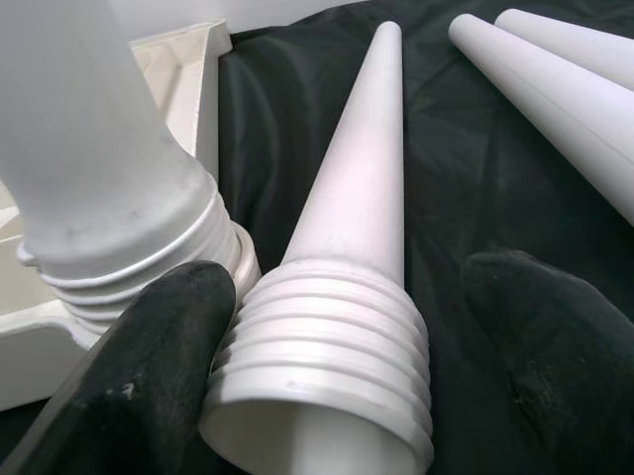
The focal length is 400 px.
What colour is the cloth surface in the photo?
Black

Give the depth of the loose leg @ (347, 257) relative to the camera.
104 mm

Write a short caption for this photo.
A gripper's dark fingers reach around a tapered plastic piece with a ribbed, hollow end.

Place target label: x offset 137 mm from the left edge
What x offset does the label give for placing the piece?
137 mm

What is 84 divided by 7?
12

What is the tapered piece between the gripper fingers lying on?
It is lying on a dark cloth.

